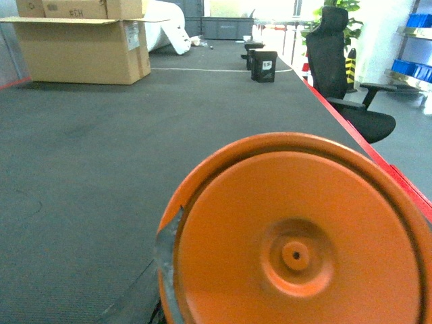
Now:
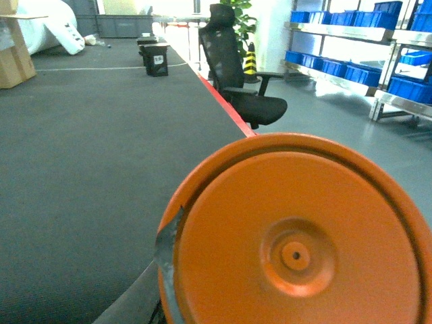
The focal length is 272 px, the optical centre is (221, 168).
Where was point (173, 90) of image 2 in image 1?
[282, 98]
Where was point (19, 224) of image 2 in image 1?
[144, 234]
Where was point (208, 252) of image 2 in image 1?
moved
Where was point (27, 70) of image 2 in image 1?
[144, 68]
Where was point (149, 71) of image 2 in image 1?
[254, 76]
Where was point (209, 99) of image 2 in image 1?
[323, 113]
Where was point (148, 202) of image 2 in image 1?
hidden
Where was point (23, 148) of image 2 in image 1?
[143, 148]
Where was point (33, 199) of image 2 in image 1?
[155, 207]
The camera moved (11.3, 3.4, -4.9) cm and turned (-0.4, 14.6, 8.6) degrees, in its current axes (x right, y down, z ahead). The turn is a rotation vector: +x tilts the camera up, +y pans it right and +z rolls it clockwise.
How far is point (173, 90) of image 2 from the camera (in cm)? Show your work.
In image 1: (282, 98)
Lens distortion: small
With the camera's turn undone = (282, 98) rotated by (0.4, -14.6, -8.6) degrees = (201, 94)
Disparity in x = 201 - 173 = 28 px
Pixels from centre = 201 - 221 = -20 px
Depth = (focal length × move right - pixels from centre × move ahead) / disparity = (272 × 11.3 - (-20) × (-4.9)) / 28 = (3073.6 - 98) / 28 = 2975.6 / 28 = 106.3 cm
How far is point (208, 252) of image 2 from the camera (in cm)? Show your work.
In image 1: it moved, so can't triangulate
Depth by eye ≈ 8.4 cm
